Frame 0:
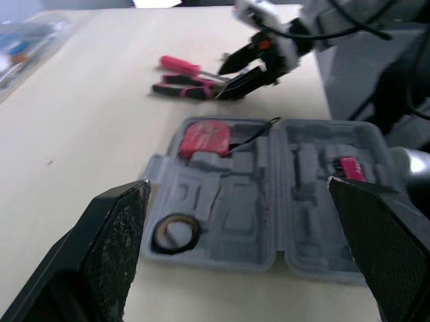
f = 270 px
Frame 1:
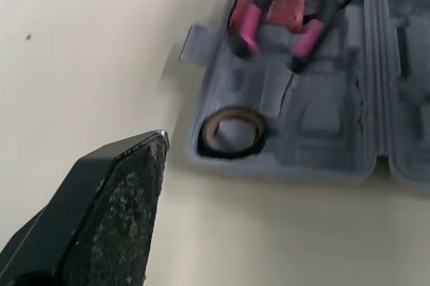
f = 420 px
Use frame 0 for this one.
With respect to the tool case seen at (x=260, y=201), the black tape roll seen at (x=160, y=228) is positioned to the left in the frame.
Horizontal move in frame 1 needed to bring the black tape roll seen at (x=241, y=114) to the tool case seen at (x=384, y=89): right.
